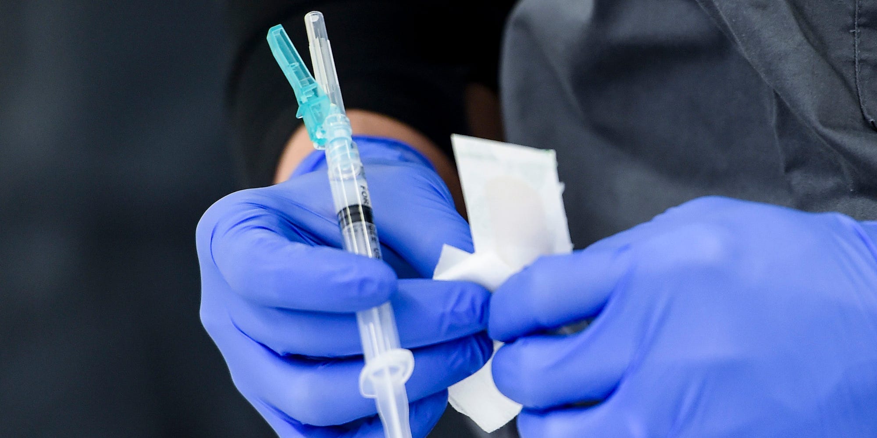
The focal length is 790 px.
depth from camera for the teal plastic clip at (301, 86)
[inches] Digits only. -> 9.7
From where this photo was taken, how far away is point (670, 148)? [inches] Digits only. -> 12.5
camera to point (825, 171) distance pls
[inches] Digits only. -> 10.6
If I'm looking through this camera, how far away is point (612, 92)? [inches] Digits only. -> 13.1
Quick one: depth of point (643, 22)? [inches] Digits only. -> 12.2
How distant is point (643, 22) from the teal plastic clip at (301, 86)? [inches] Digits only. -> 5.6
